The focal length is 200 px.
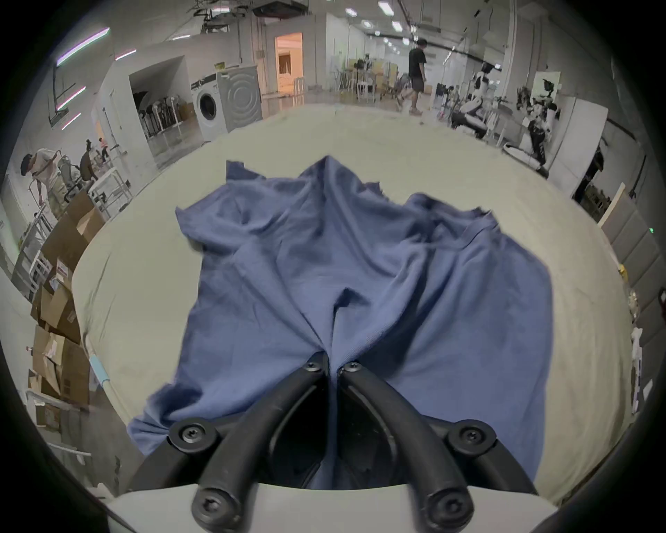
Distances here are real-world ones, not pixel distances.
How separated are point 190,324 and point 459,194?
17.58 inches

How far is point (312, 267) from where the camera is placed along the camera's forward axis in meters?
0.192

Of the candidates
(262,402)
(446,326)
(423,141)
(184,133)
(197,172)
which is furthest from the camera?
(184,133)

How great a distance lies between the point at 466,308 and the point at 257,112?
2.673 m

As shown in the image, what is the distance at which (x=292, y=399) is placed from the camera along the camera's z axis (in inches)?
2.54

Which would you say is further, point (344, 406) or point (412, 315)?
point (412, 315)

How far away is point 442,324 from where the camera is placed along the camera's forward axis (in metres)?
0.151

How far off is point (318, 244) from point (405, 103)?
583.8cm

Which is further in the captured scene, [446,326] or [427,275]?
[427,275]

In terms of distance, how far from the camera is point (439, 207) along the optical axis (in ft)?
0.789

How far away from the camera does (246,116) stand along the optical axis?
1.673 meters

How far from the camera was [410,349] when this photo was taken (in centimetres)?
14.3

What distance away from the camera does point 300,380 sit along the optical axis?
0.249 ft

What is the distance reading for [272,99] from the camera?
3.885 meters

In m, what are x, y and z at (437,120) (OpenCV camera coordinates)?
(2.170, -3.056, 3.003)

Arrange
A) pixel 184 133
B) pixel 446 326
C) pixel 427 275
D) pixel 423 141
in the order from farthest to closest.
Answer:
1. pixel 184 133
2. pixel 423 141
3. pixel 427 275
4. pixel 446 326

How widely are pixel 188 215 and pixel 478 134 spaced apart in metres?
4.246

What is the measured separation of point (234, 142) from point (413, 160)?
0.474m

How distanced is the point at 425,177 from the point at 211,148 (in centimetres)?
55.2

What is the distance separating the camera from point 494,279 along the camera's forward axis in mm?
172

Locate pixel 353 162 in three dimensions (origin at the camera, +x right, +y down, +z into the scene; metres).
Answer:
(0.039, -0.203, 0.350)

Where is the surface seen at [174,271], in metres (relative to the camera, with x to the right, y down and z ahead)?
(-0.192, 0.006, 0.190)

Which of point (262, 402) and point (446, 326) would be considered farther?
point (446, 326)
